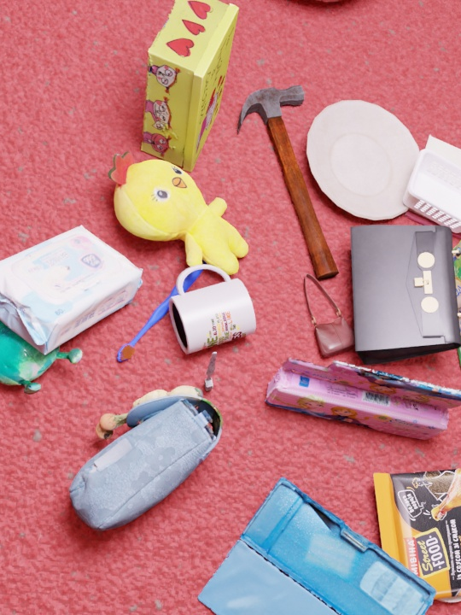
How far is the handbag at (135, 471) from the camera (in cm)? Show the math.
Edges: (204, 398), (82, 520)
Real size ~ 19.8 cm
Size in the image = sqrt((204 - 82)**2 + (520 - 398)**2) = 173 px
Focal length ~ 780 px
Distance from the camera = focal length * real size / size in the image = 780 * 19.8 / 173 = 89.3 cm
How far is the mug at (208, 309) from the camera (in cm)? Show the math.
Edges: (170, 316), (248, 292)
Real size ~ 10.4 cm
Size in the image = sqrt((248 - 170)**2 + (316 - 292)**2) = 82 px
Distance from the camera = focal length * real size / size in the image = 780 * 10.4 / 82 = 98.9 cm
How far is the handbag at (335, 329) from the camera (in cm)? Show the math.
Edges: (310, 274), (333, 354)
Real size ~ 11.4 cm
Size in the image = sqrt((333 - 310)**2 + (354 - 274)**2) = 83 px
Distance from the camera = focal length * real size / size in the image = 780 * 11.4 / 83 = 107.1 cm
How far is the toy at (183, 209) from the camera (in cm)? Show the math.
Edges: (109, 173), (248, 253)
Real size ~ 20.9 cm
Size in the image = sqrt((248 - 109)**2 + (253 - 173)**2) = 160 px
Distance from the camera = focal length * real size / size in the image = 780 * 20.9 / 160 = 101.9 cm
